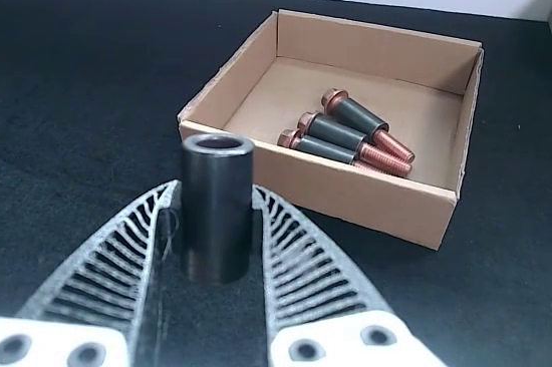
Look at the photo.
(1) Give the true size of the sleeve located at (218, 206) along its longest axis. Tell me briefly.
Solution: It measures roughly 0.039 m.
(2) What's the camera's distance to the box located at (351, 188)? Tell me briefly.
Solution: Looks like 0.249 m.
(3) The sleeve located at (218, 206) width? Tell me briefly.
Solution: Close to 0.019 m.
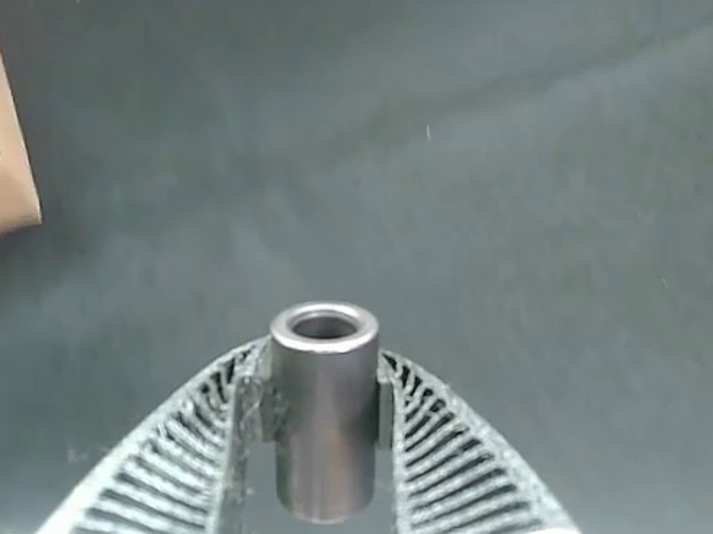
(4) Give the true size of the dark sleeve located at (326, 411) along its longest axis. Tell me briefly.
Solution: It measures roughly 0.041 m.
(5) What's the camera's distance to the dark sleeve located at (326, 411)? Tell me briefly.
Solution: Looks like 0.114 m.
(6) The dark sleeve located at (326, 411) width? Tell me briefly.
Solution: Close to 0.021 m.
